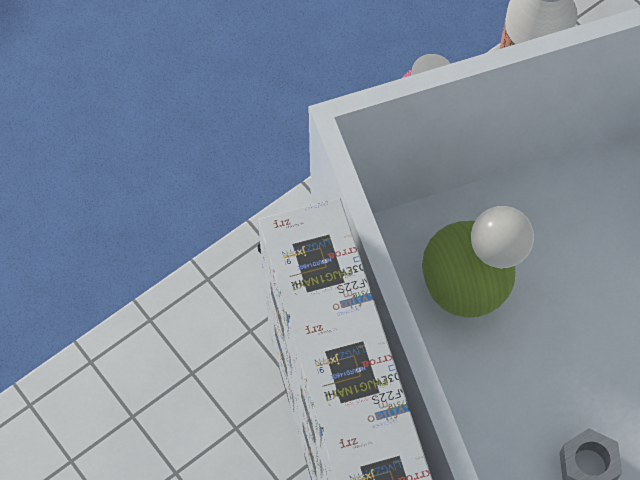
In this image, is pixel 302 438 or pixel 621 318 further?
pixel 621 318

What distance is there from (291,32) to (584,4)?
1046 millimetres

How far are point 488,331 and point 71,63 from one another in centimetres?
126.5

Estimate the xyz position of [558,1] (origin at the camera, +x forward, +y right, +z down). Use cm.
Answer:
(102.0, 17.0, -17.0)

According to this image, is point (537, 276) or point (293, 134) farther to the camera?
point (293, 134)

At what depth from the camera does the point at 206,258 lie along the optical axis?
109.2 centimetres

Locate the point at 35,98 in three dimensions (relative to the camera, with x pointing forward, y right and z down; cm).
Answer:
(214.6, -42.7, -21.2)

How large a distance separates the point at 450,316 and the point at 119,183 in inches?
43.28

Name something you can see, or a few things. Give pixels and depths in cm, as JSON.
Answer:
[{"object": "ball", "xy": [502, 237], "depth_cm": 97.3}]

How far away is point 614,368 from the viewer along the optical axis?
1.048 meters

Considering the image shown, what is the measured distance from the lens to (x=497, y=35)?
2.189m

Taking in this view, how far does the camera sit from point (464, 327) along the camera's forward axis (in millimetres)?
1062

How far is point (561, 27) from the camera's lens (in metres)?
1.037

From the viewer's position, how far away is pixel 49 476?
1020 mm

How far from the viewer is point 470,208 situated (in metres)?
1.104

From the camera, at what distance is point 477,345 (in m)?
1.056

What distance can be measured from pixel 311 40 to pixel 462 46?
0.757ft

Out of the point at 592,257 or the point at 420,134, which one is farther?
the point at 592,257
